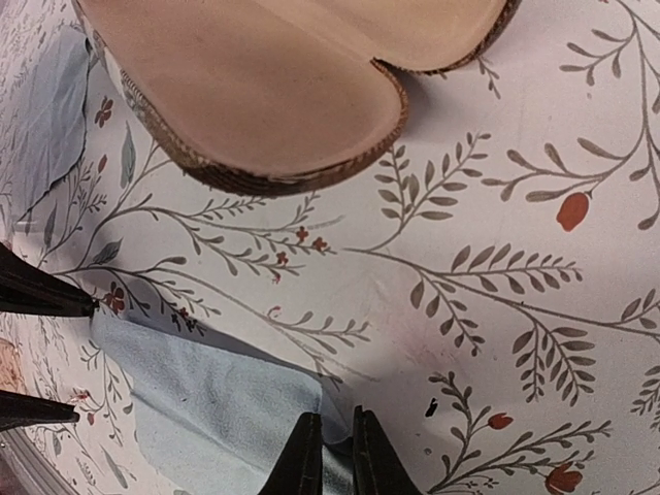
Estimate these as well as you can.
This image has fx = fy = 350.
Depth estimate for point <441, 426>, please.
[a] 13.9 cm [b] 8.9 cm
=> b
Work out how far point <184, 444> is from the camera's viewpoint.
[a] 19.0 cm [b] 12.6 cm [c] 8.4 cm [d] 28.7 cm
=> b
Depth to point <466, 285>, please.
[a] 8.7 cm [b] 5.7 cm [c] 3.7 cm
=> a
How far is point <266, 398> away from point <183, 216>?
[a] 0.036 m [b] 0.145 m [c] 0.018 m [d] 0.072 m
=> d
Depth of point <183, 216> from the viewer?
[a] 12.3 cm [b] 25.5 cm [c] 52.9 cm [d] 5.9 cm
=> a
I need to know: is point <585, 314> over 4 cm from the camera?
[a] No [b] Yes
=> b
